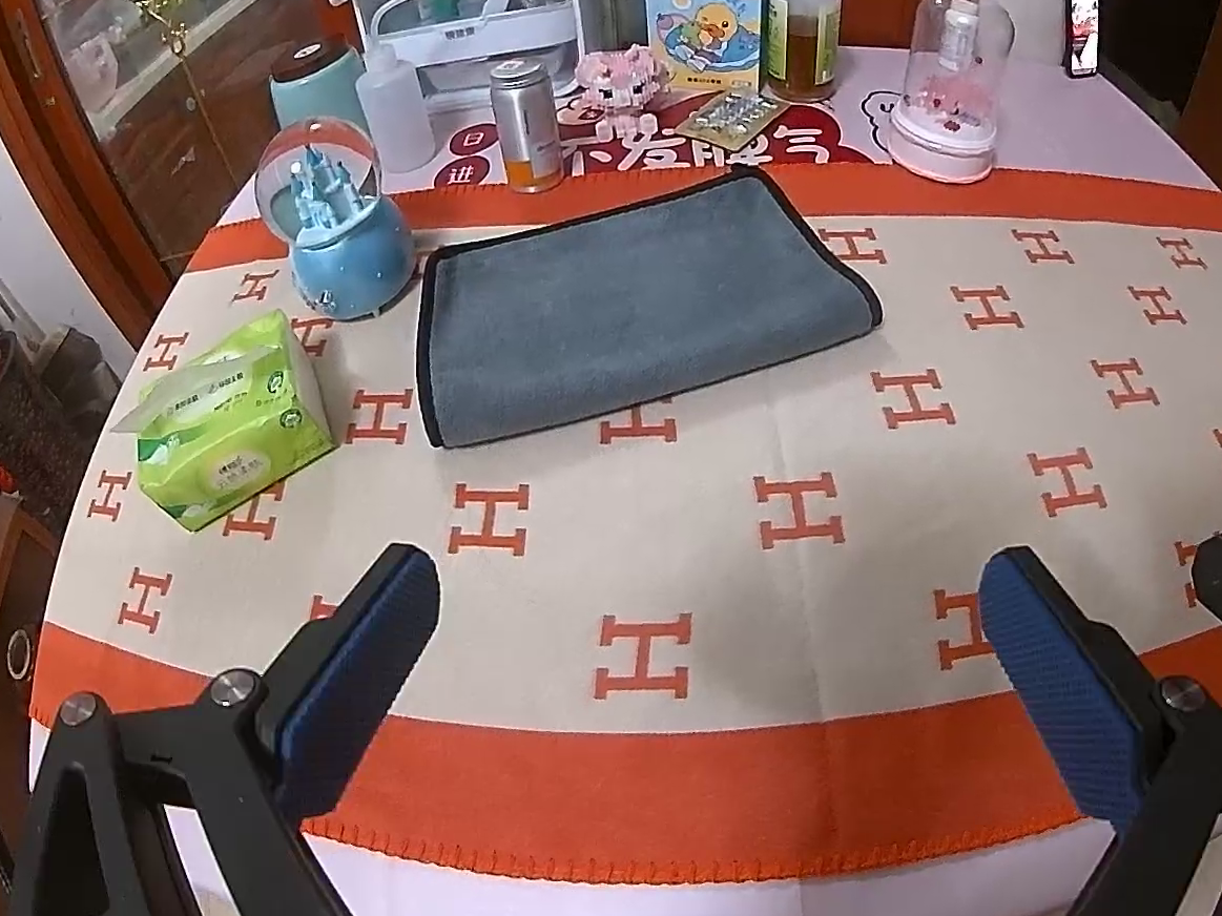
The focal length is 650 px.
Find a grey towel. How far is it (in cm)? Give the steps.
Pixel: (634, 304)
Endpoints: (416, 361), (828, 249)
Apparent span = sqrt((828 - 416)**2 + (361 - 249)**2) = 427 px
True span ~ 29.6 cm
Distance = focal length * true span / apparent span = 650 * 29.6 / 427 = 45.1 cm
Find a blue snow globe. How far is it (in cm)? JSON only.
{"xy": [339, 235], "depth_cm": 40.3}
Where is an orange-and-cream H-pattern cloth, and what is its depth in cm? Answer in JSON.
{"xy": [812, 498], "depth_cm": 35.6}
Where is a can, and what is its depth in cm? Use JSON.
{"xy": [526, 125], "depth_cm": 49.8}
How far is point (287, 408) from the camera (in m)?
0.329
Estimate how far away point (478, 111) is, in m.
0.662
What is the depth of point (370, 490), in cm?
35.9
